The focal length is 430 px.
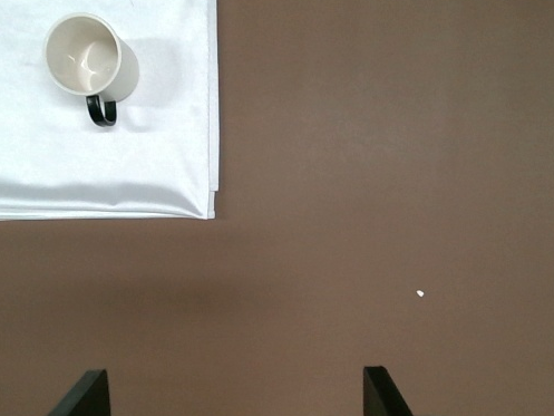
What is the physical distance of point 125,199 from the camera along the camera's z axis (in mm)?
591

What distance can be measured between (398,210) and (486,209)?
0.399 ft

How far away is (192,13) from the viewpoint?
579 mm

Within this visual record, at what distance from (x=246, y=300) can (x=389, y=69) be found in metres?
0.37

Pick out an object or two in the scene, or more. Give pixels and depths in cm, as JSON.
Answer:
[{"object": "white mug", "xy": [85, 54], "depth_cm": 58.5}]

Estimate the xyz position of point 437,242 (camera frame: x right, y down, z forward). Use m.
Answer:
(0.223, 0.048, 0.604)

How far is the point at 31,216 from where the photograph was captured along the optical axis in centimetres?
59.5

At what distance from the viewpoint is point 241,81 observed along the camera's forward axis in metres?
0.59

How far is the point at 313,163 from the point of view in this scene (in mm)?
597

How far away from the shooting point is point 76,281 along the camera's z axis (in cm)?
60.4

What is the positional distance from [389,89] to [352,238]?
8.19 inches

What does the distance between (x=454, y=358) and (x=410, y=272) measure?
0.460 ft

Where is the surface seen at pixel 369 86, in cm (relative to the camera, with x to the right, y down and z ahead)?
(12.5, -16.5, 59.1)

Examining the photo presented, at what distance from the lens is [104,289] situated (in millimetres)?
605

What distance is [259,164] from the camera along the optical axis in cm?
59.7
